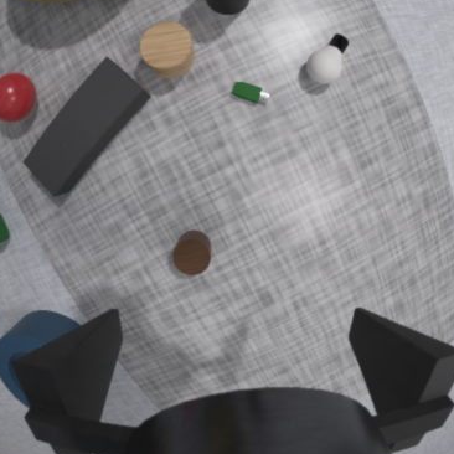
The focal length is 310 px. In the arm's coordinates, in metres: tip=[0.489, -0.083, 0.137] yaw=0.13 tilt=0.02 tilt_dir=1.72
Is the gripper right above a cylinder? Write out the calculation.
Cylinder: at (192, 253)
Spot straight below the gripper: (228, 242)
Error right in the image ≈ -0.027 m
Error up in the image ≈ 0.000 m
Image right, in the arm's axes = (cos(yaw), sin(yaw)) = (cos(0.13), sin(0.13)) = (0.992, 0.130)
Image up, in the arm's axes = (-sin(yaw), cos(yaw)) = (-0.130, 0.992)
Move = error right × image right + error up × image up = -0.027 × (0.992, 0.130) + 0.000 × (-0.130, 0.992) = (-0.027, -0.004) m
Goal = tip + move = (0.489, -0.083) + (-0.027, -0.004) = (0.462, -0.087) m
Distance to move = √((-0.027)² + (-0.004)²) = 0.027 m
Lined up (within 0.02 m)? 0.027 ≥ 0.02, so no
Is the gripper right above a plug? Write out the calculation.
Plug: at (249, 92)
Spot straight below the gripper: (228, 242)
Error right in the image ≈ 0.013 m
Error up in the image ≈ 0.118 m
Image right, in the arm's axes = (cos(yaw), sin(yaw)) = (cos(0.13), sin(0.13)) = (0.992, 0.130)
Image up, in the arm's axes = (-sin(yaw), cos(yaw)) = (-0.130, 0.992)
Move = error right × image right + error up × image up = 0.013 × (0.992, 0.130) + 0.118 × (-0.130, 0.992) = (-0.002, 0.119) m
Goal = tip + move = (0.489, -0.083) + (-0.002, 0.119) = (0.487, 0.036) m
Distance to move = √((-0.002)² + 0.119²) = 0.119 m
Lined up (within 0.02 m)? 0.119 ≥ 0.02, so no
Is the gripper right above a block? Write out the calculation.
Block: at (84, 127)
Spot straight below the gripper: (228, 242)
Error right in the image ≈ -0.106 m
Error up in the image ≈ 0.092 m
Image right, in the arm's axes = (cos(yaw), sin(yaw)) = (cos(0.13), sin(0.13)) = (0.992, 0.130)
Image up, in the arm's axes = (-sin(yaw), cos(yaw)) = (-0.130, 0.992)
Move = error right × image right + error up × image up = -0.106 × (0.992, 0.130) + 0.092 × (-0.130, 0.992) = (-0.117, 0.077) m
Goal = tip + move = (0.489, -0.083) + (-0.117, 0.077) = (0.372, -0.006) m
Distance to move = √((-0.117)² + 0.077²) = 0.140 m
Lined up (within 0.02 m)? 0.140 ≥ 0.02, so no
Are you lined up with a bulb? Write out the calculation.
Bulb: at (328, 60)
Spot straight below the gripper: (228, 242)
Error right in the image ≈ 0.068 m
Error up in the image ≈ 0.143 m
Image right, in the arm's axes = (cos(yaw), sin(yaw)) = (cos(0.13), sin(0.13)) = (0.992, 0.130)
Image up, in the arm's axes = (-sin(yaw), cos(yaw)) = (-0.130, 0.992)
Move = error right × image right + error up × image up = 0.068 × (0.992, 0.130) + 0.143 × (-0.130, 0.992) = (0.049, 0.151) m
Goal = tip + move = (0.489, -0.083) + (0.049, 0.151) = (0.538, 0.068) m
Distance to move = √(0.049² + 0.151²) = 0.159 m
Lined up (within 0.02 m)? 0.159 ≥ 0.02, so no
